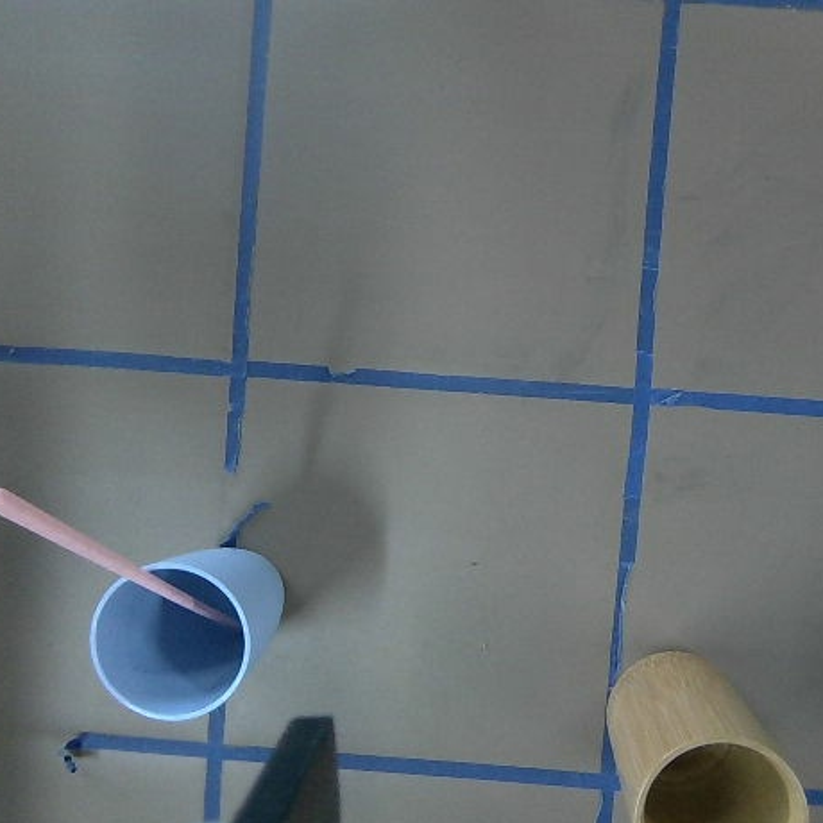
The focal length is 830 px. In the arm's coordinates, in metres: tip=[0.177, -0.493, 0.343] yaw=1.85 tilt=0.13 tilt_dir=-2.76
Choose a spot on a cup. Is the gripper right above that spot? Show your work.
Cup: pixel (711, 791)
Where the gripper would land: (553, 533)
Gap right in the picture ≈ 0.084 m
Gap up in the picture ≈ -0.142 m
Picture right, in the arm's axes = (cos(yaw), sin(yaw)) = (cos(1.85), sin(1.85)) = (-0.276, 0.961)
Picture up, in the arm's axes = (-sin(yaw), cos(yaw)) = (-0.961, -0.276)
Move = gap right × picture right + gap up × picture up = 0.084 × (-0.276, 0.961) + (-0.142) × (-0.961, -0.276) = (0.113, 0.120) m
Goal = tip + move = (0.177, -0.493) + (0.113, 0.120) = (0.290, -0.373) m
Distance to move = √(0.113² + 0.120²) = 0.165 m
Lined up (within 0.02 m)? 0.165 ≥ 0.02, so no
